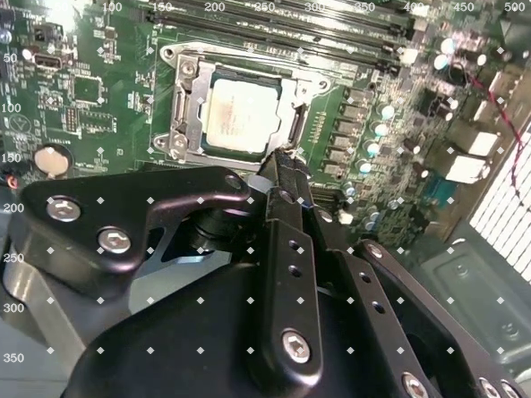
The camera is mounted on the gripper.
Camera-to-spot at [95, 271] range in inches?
approx. 2.5 inches
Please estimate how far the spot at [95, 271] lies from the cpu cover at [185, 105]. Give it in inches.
approx. 6.5 inches
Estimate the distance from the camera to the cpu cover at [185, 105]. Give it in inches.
approx. 8.3 inches
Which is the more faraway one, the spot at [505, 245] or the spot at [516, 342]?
the spot at [505, 245]
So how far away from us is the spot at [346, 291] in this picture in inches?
approx. 3.5 inches
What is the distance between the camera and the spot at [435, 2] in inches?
approx. 7.9 inches
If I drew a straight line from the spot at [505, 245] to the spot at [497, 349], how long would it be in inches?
approx. 2.5 inches
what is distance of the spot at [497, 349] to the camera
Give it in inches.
approx. 7.3 inches
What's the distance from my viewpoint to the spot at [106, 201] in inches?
approx. 3.0 inches
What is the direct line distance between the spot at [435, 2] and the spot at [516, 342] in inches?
approx. 7.4 inches
